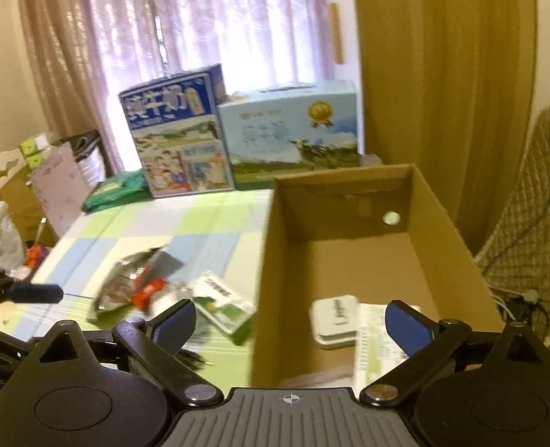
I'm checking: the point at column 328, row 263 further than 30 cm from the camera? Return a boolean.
True
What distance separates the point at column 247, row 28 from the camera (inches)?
Approximately 49.7 in
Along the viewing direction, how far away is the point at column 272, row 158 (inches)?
Approximately 24.8 in
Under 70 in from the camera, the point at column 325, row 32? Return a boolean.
True
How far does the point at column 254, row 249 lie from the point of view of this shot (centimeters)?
Approximately 52.9 cm
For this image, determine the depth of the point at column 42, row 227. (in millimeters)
Approximately 1078 mm
